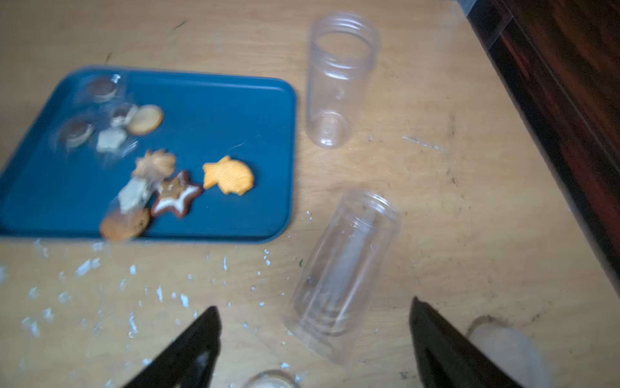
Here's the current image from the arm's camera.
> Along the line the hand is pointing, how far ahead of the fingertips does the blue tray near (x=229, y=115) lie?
Approx. 24.2 cm.
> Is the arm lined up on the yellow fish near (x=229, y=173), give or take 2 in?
Nope.
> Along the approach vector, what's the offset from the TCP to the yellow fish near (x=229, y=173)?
16.3 cm.
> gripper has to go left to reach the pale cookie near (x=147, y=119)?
Yep.
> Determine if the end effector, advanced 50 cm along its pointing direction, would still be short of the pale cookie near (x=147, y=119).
Nope.
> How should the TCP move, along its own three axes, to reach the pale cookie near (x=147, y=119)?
21.4 cm to the left / 4.3 cm up / 22.0 cm forward.
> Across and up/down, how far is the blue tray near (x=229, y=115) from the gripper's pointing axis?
11.7 cm to the left / 4.4 cm up.
